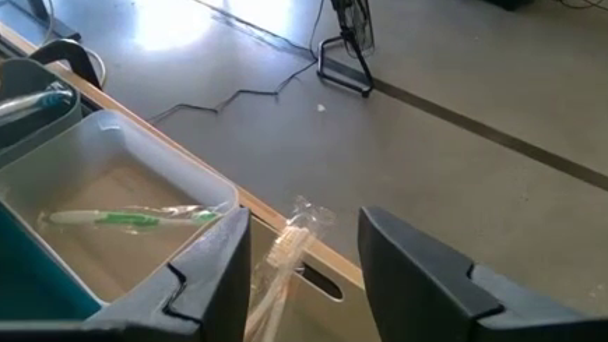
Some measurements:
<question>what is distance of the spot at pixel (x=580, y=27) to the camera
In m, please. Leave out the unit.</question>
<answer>2.35</answer>
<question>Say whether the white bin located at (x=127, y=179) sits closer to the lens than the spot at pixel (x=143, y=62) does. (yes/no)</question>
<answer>yes</answer>
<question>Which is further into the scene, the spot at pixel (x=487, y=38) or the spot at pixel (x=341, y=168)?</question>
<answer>spot at pixel (x=487, y=38)</answer>
